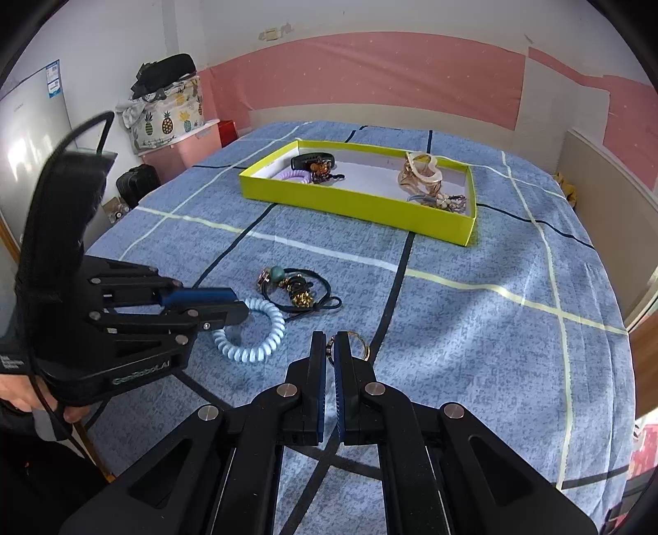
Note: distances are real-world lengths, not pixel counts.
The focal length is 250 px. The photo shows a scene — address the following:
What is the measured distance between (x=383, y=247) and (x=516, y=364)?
154 mm

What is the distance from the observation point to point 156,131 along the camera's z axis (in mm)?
1005

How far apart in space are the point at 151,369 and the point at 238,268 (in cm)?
14.0

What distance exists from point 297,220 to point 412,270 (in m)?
0.130

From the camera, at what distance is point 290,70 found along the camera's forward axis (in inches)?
46.88

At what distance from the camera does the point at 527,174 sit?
0.353 m

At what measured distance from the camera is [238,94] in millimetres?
1429

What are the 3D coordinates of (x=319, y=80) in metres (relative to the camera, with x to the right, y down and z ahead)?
(-0.046, -1.179, 1.183)

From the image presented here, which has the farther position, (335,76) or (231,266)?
(335,76)

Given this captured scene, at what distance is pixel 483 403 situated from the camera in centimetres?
12.4

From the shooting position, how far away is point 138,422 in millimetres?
119

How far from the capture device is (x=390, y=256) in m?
0.217

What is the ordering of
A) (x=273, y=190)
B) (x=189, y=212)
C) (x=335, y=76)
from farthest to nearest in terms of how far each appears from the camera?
(x=335, y=76) > (x=189, y=212) > (x=273, y=190)

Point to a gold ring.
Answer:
(362,348)

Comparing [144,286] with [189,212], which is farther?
[189,212]

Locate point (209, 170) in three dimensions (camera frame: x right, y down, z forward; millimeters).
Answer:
(-220, -198, 408)

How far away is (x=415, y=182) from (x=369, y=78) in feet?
4.209

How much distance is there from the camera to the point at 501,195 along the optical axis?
0.978 ft

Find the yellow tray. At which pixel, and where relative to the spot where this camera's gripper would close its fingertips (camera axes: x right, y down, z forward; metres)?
(358, 206), offset (0.030, -0.107, 0.118)
